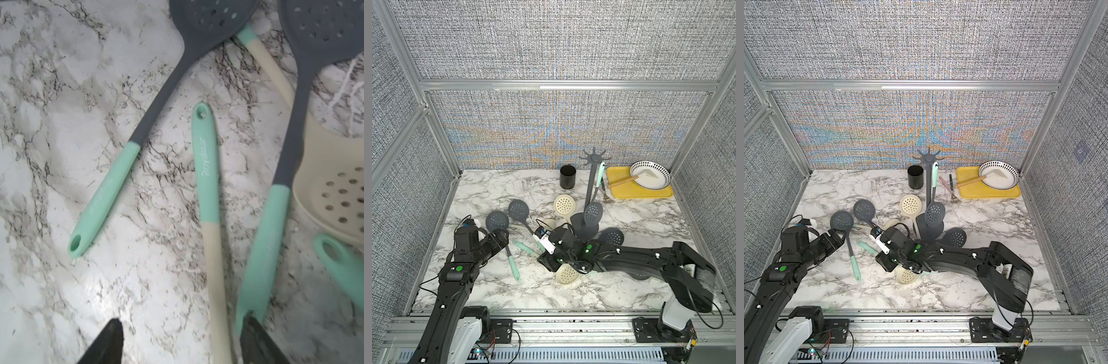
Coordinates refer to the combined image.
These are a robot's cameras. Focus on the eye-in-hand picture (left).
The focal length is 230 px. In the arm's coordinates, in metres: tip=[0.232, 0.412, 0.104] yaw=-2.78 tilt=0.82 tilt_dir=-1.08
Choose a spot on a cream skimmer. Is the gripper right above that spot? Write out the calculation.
Cream skimmer: pixel (213, 252)
Where the gripper would land: (198, 313)
Error right in the image ~ 0.012 m
Error up in the image ~ 0.043 m
Image right, in the arm's axes = (cos(yaw), sin(yaw)) = (cos(-2.78), sin(-2.78)) = (-0.935, -0.354)
Image up, in the arm's axes = (-sin(yaw), cos(yaw)) = (0.354, -0.935)
Move = error right * image right + error up * image up = 0.012 * (-0.935, -0.354) + 0.043 * (0.354, -0.935) = (0.004, -0.044) m
Goal = tip + move = (0.232, 0.412) + (0.004, -0.044) = (0.236, 0.368) m
Distance to move = sqrt(0.004**2 + (-0.044)**2) = 0.044 m
Lined up (within 0.02 m)? 0.044 >= 0.02, so no
